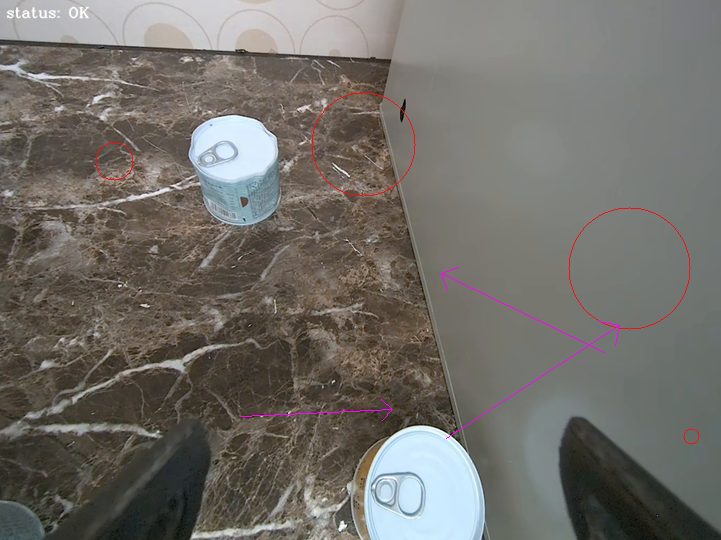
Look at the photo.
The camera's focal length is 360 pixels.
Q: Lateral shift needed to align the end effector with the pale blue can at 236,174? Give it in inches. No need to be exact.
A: left: 5
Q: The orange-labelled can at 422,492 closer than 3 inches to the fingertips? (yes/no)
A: no
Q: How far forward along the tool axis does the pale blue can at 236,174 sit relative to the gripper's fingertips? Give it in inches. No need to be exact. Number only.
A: 9
